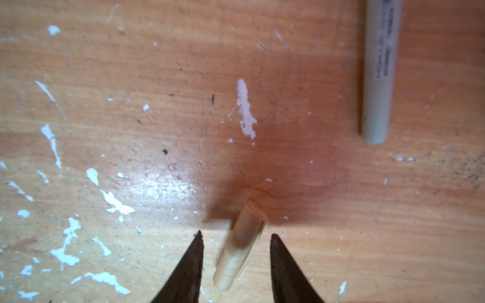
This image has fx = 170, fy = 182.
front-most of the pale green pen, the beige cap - The pale green pen
